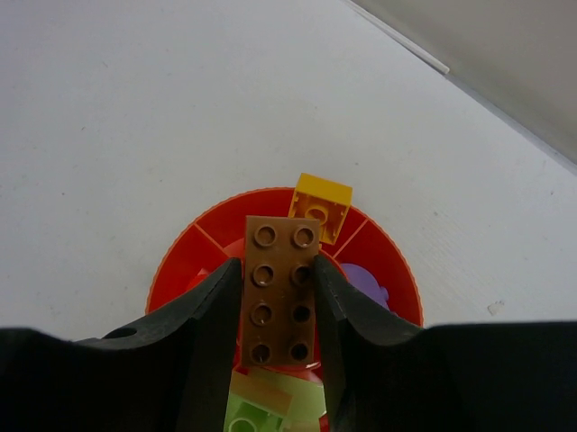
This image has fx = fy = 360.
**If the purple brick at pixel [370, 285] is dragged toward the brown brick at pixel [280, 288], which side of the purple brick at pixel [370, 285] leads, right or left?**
Left

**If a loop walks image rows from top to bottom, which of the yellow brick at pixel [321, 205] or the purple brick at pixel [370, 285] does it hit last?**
The purple brick

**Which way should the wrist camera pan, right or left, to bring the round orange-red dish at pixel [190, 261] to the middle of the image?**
Left

